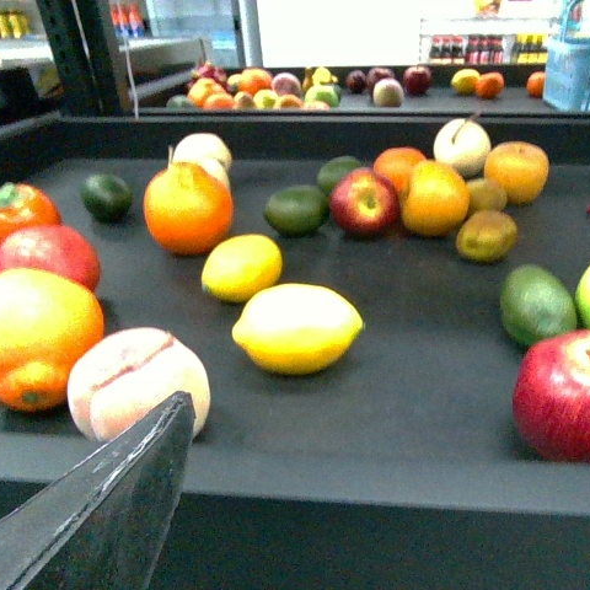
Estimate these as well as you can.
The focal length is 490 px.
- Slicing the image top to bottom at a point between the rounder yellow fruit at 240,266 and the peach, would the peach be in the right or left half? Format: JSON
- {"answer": "left"}
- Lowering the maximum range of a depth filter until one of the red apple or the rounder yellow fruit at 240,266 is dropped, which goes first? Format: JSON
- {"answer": "the rounder yellow fruit"}
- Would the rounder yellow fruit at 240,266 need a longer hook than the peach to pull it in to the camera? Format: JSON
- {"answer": "yes"}
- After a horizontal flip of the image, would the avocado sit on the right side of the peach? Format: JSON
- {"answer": "no"}
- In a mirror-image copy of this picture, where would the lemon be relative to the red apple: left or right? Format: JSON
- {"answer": "right"}
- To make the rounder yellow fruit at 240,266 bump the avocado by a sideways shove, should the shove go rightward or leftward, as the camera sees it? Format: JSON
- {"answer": "rightward"}
